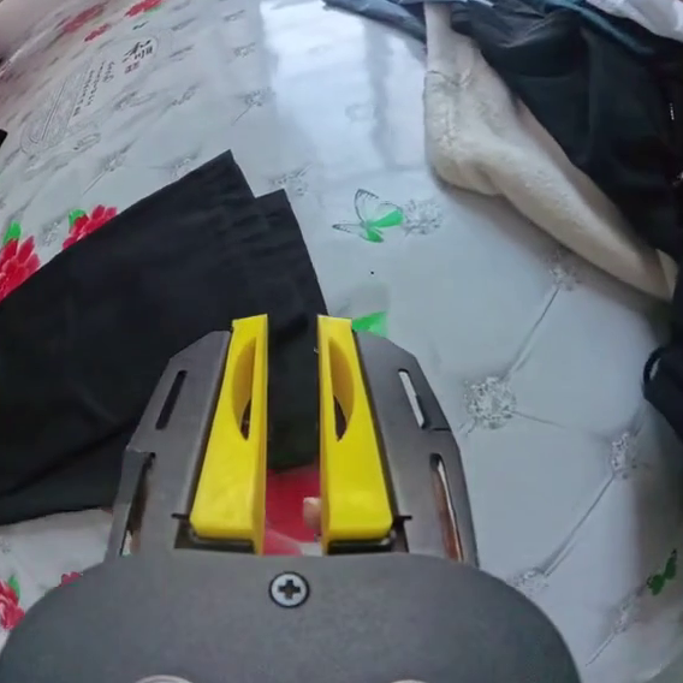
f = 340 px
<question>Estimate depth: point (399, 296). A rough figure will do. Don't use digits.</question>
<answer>Two hundred twenty-six millimetres.</answer>
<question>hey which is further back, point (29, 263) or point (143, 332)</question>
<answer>Point (29, 263).</answer>
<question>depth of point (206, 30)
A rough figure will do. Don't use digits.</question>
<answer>Three hundred sixty-three millimetres.</answer>
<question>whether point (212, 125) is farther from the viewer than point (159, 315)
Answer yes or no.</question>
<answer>Yes.</answer>
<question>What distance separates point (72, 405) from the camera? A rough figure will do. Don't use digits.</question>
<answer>Two hundred sixteen millimetres.</answer>
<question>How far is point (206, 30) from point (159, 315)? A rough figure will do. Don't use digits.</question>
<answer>Four hundred ninety-three millimetres.</answer>
